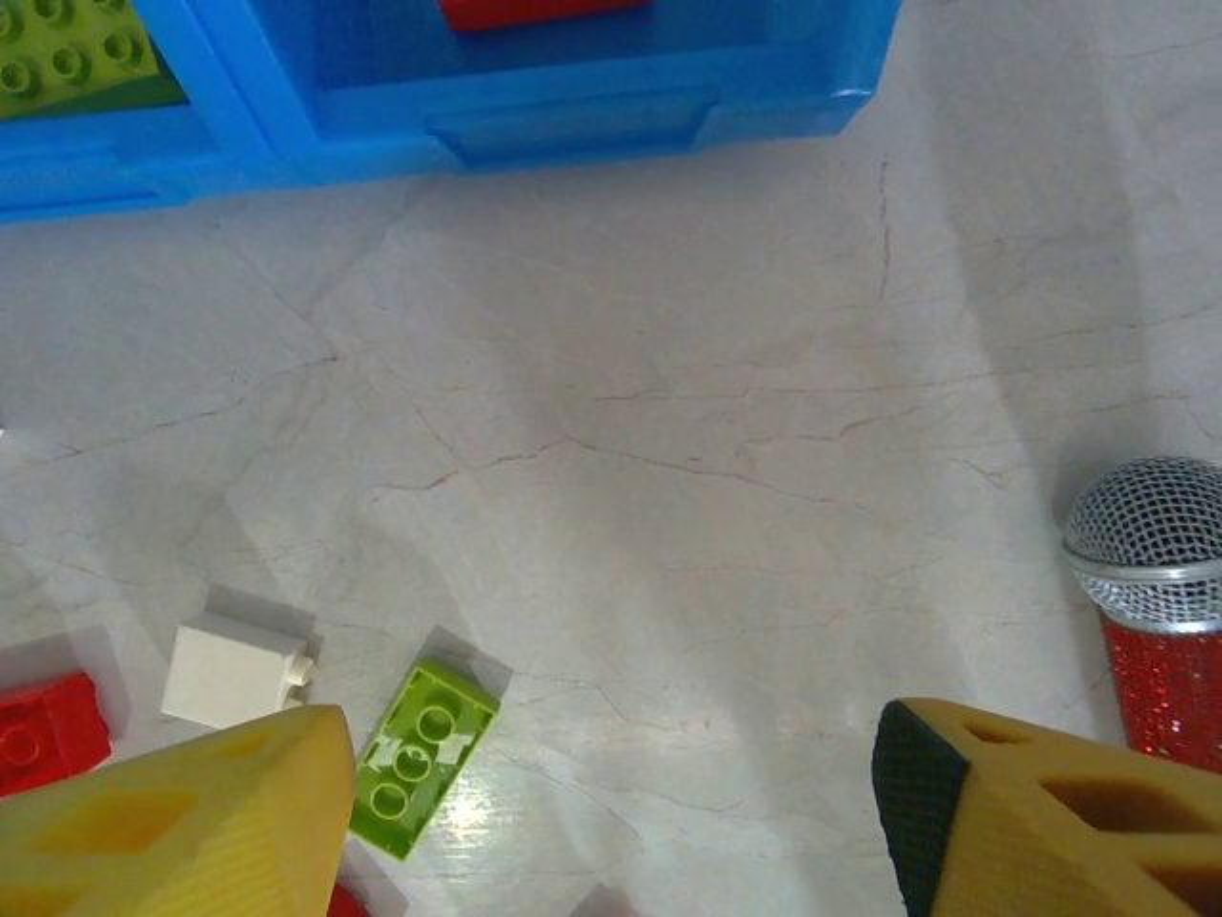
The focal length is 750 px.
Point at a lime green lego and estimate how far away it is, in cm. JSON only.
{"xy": [440, 717], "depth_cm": 25.3}
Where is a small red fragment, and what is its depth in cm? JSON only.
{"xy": [52, 726], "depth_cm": 24.2}
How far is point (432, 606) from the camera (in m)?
0.258
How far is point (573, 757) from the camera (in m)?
0.262
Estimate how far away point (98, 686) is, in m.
0.264
